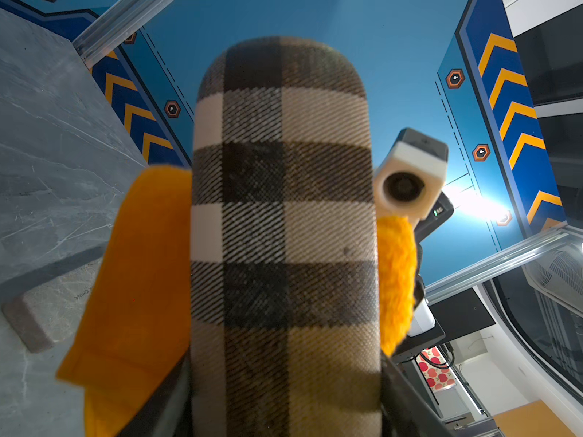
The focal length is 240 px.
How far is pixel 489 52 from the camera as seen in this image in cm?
59.6

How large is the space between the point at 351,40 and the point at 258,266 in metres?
0.703

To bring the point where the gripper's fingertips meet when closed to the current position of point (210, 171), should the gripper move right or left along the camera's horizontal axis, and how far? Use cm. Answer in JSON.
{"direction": "left", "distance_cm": 2.1}

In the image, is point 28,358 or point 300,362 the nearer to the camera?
point 300,362

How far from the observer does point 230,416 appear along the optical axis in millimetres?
65

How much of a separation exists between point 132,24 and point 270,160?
0.805 metres

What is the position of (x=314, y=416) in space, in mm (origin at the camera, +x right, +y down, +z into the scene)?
(6, 49, 65)

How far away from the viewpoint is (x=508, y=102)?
0.623 metres

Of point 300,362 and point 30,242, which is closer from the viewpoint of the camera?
point 300,362

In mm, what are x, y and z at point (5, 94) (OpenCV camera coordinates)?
(-445, -181, 365)

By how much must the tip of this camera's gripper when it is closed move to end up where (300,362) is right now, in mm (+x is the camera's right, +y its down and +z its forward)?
(5, -14, -31)

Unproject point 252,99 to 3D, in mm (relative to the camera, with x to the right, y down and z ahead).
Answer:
(-11, -31, 68)

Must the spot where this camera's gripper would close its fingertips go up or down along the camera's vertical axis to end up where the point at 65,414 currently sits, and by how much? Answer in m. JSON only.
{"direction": "down", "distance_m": 0.159}

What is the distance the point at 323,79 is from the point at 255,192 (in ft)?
0.118

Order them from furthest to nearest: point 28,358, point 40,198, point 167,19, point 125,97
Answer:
point 125,97
point 167,19
point 40,198
point 28,358

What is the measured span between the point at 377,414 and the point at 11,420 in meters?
0.365

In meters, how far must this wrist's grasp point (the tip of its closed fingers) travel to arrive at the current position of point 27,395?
0.340

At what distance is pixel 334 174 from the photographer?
0.225 ft

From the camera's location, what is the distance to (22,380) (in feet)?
0.829

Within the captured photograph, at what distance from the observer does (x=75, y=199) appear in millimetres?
397

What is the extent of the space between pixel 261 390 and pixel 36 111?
58.1 cm

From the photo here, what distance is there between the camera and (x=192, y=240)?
0.073 meters

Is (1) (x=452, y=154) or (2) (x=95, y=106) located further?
(1) (x=452, y=154)

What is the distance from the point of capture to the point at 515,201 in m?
0.687

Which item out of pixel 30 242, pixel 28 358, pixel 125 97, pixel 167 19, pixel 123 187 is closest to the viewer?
pixel 28 358

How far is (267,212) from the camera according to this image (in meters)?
0.066

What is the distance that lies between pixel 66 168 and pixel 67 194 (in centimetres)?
5.1
